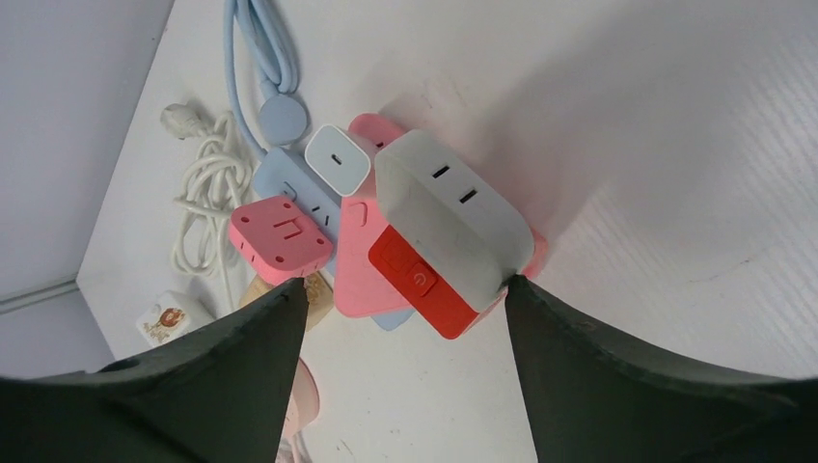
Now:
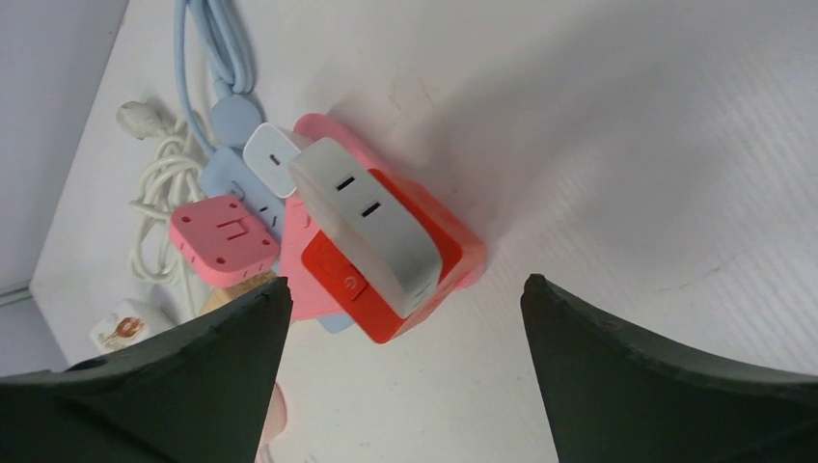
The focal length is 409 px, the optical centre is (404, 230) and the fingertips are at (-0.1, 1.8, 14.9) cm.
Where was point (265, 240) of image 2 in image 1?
[319, 239]
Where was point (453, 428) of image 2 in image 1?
[482, 416]
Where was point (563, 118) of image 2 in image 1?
[606, 113]
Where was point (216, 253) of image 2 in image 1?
[275, 252]
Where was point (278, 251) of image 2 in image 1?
[332, 249]
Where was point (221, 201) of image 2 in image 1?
[275, 201]
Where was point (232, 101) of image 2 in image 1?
[279, 101]
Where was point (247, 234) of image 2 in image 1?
[302, 234]
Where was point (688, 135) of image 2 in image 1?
[719, 129]
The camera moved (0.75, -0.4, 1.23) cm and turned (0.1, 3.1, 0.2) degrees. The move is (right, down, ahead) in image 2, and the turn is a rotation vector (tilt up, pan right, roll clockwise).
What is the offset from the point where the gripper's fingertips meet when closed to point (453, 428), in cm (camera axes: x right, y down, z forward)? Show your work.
In image 1: (482, 416)
Lens distortion: small
With the camera's turn undone = (482, 416) rotated by (-0.1, -3.1, -0.2) degrees = (460, 415)
Parallax in y = 415 - 428 = -13 px
Pixels from centre = 415 - 230 = 185 px
Depth = (focal length * move down - pixels from centre * move ahead) / parallax = (409 * (-0.4) - 185 * 1.23) / (-13) = (-163.6 - 227.55) / (-13) = -391.15 / (-13) = 30.1 cm
Right of the camera ~ 3.7 cm
Down from the camera ~ 14.8 cm
From the fingertips = (right, down, depth) - fingertips = (3.7, 14.8, 30.1) - (-0.1, 1.8, 14.9) = (3.8, 13.0, 15.2) cm
Would the fingertips close on that exact spot? no
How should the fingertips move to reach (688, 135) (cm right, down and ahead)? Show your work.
In image 1: (719, 129)
Lens distortion: small
With the camera's turn undone = (719, 129) rotated by (-0.1, -3.1, -0.2) degrees = (685, 133)
Parallax in x = 685 - 688 = -3 px, too small to triangulate
Estimated depth ~ 18.8 cm
Right of the camera ~ 13.3 cm
Down from the camera ~ -4.4 cm
From the fingertips = (right, down, depth) - fingertips = (13.3, -4.4, 18.8) - (-0.1, 1.8, 14.9) = (13.4, -6.2, 3.9) cm
Would the fingertips close on that exact spot? no
